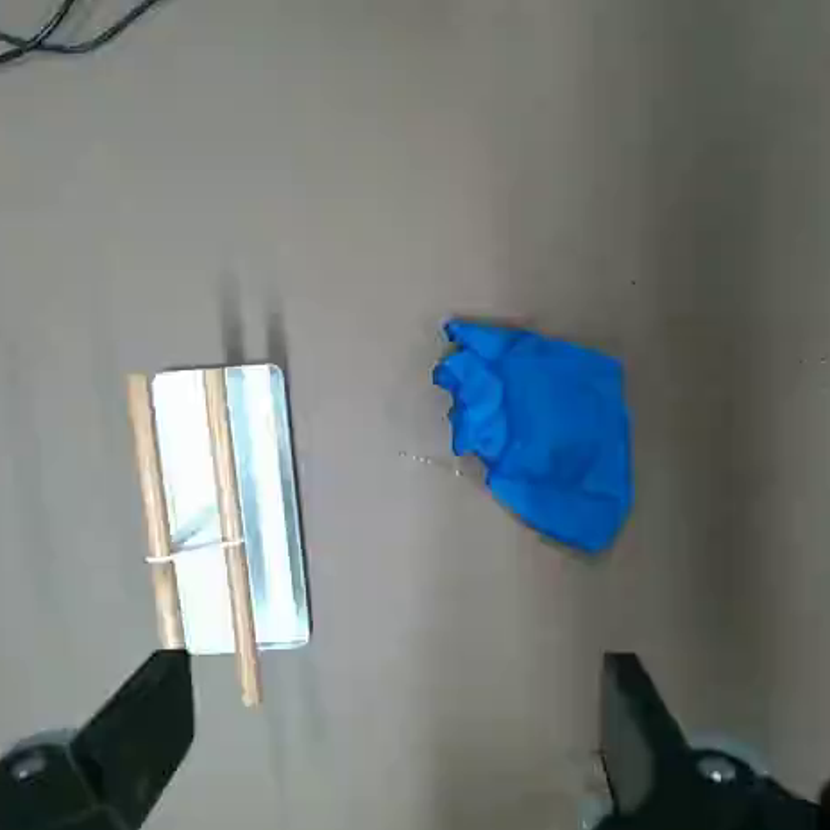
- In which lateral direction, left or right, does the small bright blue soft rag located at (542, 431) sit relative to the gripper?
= right
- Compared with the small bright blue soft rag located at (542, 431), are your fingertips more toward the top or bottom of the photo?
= bottom
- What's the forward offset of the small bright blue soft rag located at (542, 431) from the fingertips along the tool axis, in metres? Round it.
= 0.40
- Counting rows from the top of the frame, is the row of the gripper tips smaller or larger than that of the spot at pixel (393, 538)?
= larger
